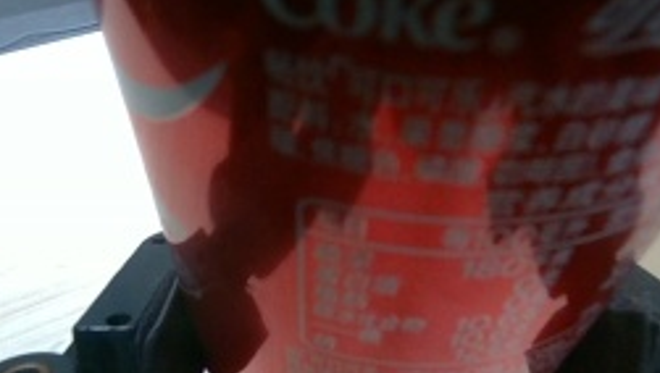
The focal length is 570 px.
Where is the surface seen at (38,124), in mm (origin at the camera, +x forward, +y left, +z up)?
(292, 150, 31)

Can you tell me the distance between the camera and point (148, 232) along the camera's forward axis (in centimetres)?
24.8

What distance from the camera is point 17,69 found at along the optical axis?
325 mm

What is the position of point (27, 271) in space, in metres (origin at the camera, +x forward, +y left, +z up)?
(0.230, 0.124, -0.035)

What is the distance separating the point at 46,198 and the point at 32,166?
0.024 metres

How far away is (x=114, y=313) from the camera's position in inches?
2.85

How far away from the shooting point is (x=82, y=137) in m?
0.287

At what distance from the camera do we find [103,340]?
68mm

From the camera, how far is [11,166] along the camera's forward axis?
0.889 feet

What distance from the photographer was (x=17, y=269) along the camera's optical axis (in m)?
0.230

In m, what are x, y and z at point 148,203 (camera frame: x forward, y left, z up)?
(0.259, 0.083, -0.008)

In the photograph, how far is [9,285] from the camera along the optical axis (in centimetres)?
22.5

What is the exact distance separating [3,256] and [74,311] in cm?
4.5

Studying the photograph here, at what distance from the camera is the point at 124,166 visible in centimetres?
27.4
